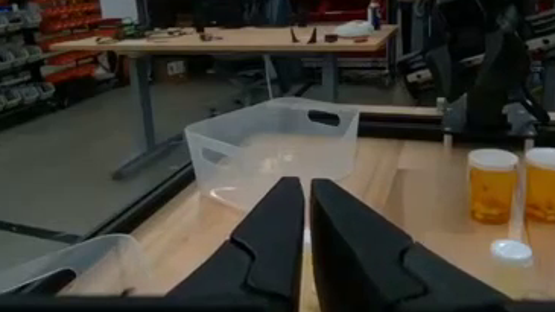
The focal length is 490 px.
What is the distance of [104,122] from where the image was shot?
164.26 inches

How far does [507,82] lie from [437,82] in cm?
7.4

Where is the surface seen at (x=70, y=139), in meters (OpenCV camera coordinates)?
(-1.623, -0.133, 3.818)

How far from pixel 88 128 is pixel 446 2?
392.7 centimetres

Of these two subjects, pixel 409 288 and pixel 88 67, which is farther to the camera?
pixel 88 67

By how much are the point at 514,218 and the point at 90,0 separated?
5.275 metres

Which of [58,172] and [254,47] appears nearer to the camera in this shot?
[254,47]

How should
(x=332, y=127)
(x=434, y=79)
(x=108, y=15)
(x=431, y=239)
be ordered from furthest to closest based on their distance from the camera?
(x=108, y=15) > (x=332, y=127) > (x=434, y=79) > (x=431, y=239)

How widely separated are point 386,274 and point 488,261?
0.434 meters

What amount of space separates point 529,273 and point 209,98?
4.162 meters

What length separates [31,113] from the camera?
4.400 meters

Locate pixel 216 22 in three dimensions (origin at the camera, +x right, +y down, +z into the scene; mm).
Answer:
(-448, -979, 3533)

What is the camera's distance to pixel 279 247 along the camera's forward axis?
7.4 centimetres

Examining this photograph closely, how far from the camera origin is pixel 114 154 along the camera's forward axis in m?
3.437

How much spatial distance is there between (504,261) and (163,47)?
7.849ft

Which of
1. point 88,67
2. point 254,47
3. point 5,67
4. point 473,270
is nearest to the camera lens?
point 473,270

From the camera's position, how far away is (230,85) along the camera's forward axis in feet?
16.038

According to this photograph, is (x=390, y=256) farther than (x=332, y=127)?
No

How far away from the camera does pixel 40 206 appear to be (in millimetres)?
2731

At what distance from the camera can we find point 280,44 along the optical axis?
2.456 m

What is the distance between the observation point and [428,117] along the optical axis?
0.815m

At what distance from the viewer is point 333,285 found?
0.284 ft

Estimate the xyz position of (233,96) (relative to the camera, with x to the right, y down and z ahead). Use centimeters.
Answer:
(-40.7, -54.6, 447.6)
